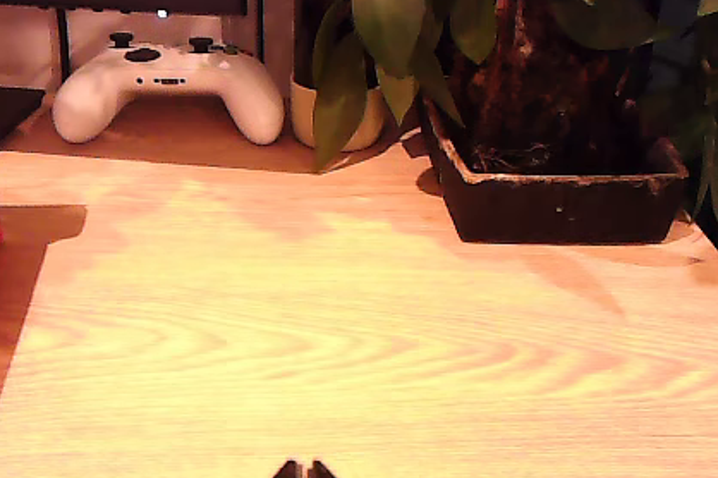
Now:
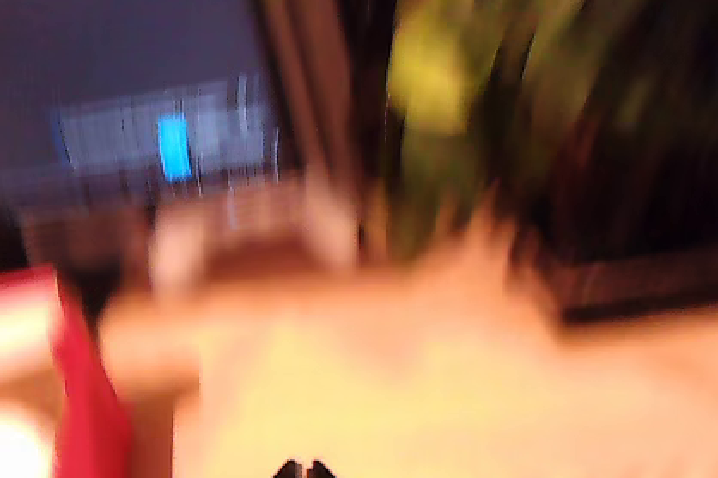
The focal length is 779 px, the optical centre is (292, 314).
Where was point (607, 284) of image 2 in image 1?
[517, 186]
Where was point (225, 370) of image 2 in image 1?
[115, 212]
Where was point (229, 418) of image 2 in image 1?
[109, 250]
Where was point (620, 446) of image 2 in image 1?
[503, 325]
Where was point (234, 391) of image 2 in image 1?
[120, 229]
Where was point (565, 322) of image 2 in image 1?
[470, 225]
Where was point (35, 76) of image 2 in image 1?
out of view
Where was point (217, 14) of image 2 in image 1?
out of view
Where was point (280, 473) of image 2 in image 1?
on the gripper
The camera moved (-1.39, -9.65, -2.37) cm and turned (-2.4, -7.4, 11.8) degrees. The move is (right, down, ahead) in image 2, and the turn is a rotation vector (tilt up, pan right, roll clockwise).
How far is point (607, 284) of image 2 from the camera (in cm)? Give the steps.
Match in image 1: (517, 186)
Lens distortion: small
Without the rotation = (517, 186) rotated by (2.4, 7.4, -11.8) degrees = (596, 89)
Shift in y = 89 - 284 = -195 px
Pixels from centre = 89 - 314 = -225 px
Depth = (focal length · move down - pixels from centre · move ahead) / shift = (779 · (-9.65) - (-225) · (-2.37)) / (-195) = (-7517.35 - 533.25) / (-195) = -8050.6 / (-195) = 41.3 cm
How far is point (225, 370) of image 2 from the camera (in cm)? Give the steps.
Match in image 1: (115, 212)
Lens distortion: small
Without the rotation = (115, 212) rotated by (2.4, 7.4, -11.8) degrees = (197, 209)
Shift in y = 209 - 370 = -161 px
Pixels from centre = 209 - 314 = -105 px
Depth = (focal length · move down - pixels from centre · move ahead) / shift = (779 · (-9.65) - (-105) · (-2.37)) / (-161) = (-7517.35 - 248.85) / (-161) = -7766.2 / (-161) = 48.2 cm
